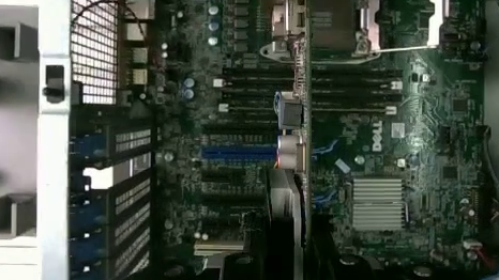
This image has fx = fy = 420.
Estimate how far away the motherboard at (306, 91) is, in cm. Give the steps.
True size ≈ 29.2 cm
Opposite edges: (144, 91), (482, 91)
Apparent size = 482 - 144 = 338 px
Depth = focal length · true size / apparent size = 420 · 29.2 / 338 = 36.3 cm
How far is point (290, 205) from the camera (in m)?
0.143
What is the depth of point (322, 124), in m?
0.365
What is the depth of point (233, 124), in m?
0.362
